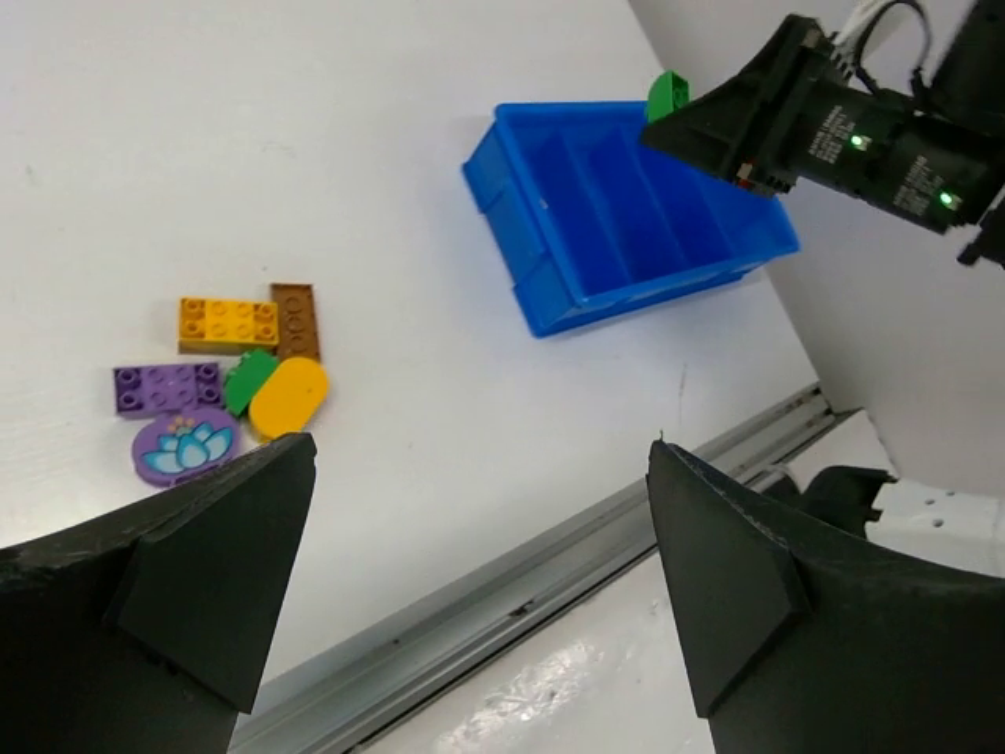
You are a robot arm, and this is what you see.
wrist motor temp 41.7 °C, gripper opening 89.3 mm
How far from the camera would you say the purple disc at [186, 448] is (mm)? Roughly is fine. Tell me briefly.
Roughly 384 millimeters from the viewpoint.
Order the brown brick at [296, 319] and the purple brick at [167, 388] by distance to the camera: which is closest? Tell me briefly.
The purple brick is closer to the camera.
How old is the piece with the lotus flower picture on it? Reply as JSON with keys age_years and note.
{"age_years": null, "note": "can't tell the age from a photo"}
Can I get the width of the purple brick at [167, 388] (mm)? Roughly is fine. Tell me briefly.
Around 33 millimeters across.
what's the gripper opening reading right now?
The gripper opening reads 89.3 mm.
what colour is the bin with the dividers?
The divided bin is blue.
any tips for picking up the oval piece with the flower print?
Close the fingers gently on its side edges, keeping clear of the neighbouring bricks so they don't get dragged along.
